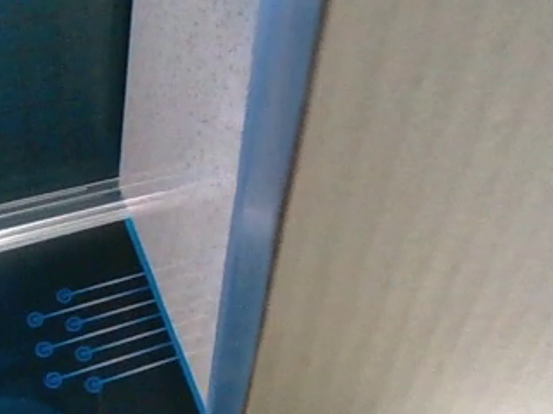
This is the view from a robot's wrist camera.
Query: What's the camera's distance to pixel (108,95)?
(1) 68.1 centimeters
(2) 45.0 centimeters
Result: 1
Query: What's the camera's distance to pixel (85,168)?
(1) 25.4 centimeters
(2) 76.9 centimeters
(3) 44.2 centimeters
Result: 2
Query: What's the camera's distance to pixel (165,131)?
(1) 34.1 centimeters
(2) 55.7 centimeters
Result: 2
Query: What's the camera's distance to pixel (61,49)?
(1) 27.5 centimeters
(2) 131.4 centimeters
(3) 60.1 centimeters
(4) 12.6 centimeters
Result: 3
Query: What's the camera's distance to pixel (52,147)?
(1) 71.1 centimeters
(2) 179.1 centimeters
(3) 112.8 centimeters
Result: 1
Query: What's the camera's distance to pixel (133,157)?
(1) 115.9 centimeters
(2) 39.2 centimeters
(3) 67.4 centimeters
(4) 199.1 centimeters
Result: 3
